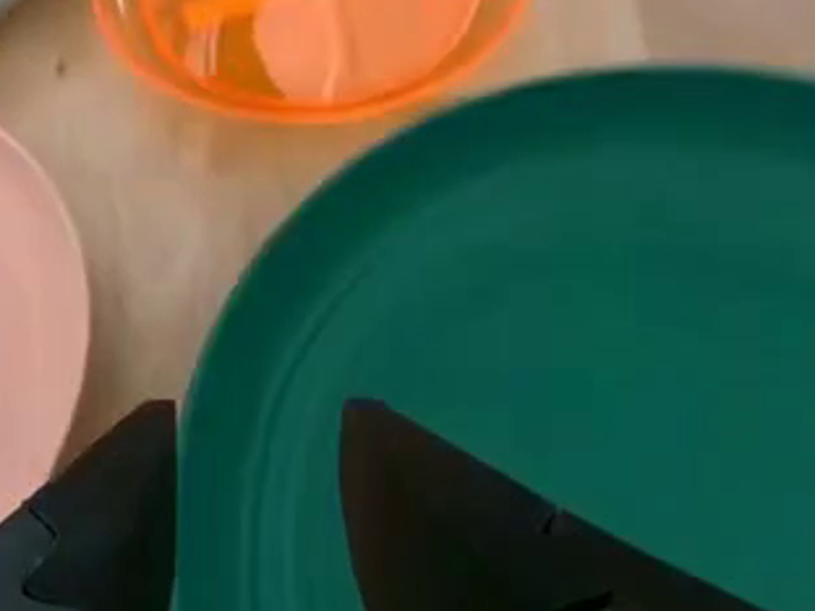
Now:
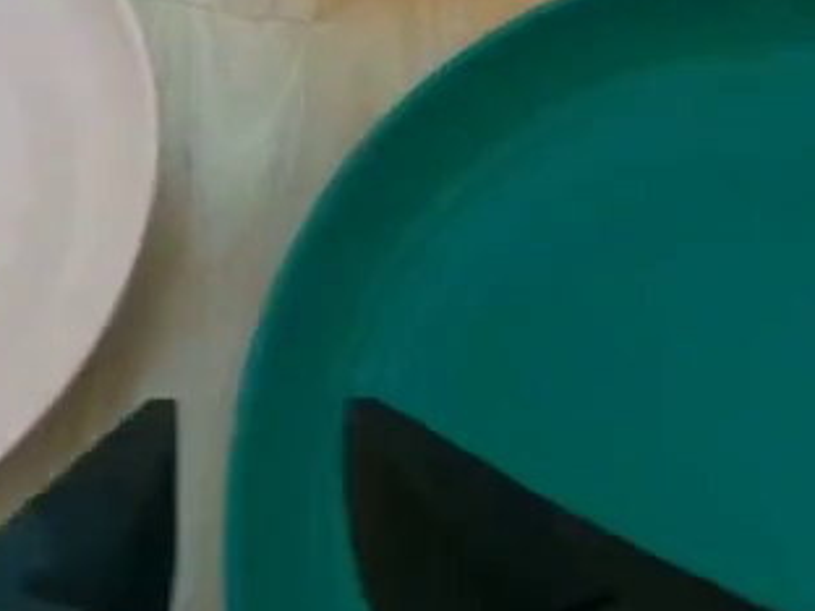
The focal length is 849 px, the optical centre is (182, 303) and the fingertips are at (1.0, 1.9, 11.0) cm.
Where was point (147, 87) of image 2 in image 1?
[75, 247]
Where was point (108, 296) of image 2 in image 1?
[64, 417]
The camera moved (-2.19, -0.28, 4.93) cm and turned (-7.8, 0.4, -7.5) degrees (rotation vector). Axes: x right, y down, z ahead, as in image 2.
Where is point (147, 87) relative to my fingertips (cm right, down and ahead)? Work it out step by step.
In image 1: (75, 247)
Lens distortion: small
Corrected for the turn = (75, 247) rotated by (7.8, -0.4, 7.5) degrees = (83, 115)
Disparity in x = 83 − 147 = -64 px
Pixels from centre = 83 − 182 = -99 px
Depth = (focal length × move right − pixels from centre × move ahead) / disparity = (849 × (-2.19) − (-99) × 4.93) / (-64) = (-1859.31 − (-488.07)) / (-64) = -1371.24 / (-64) = 21.4 cm
Right of the camera = (x − centre x) × depth / focal length = (147 − 182) × 21.4 / 849 = -0.9 cm
Down from the camera = (y − centre y) × depth / focal length = (87 − 303) × 21.4 / 849 = -5.4 cm
Offset = (right, down, depth) − fingertips = (-0.9, -5.4, 21.4) − (1.0, 1.9, 11.0) = (-1.9, -7.3, 10.4) cm
Would closing now pinch that exact spot? no
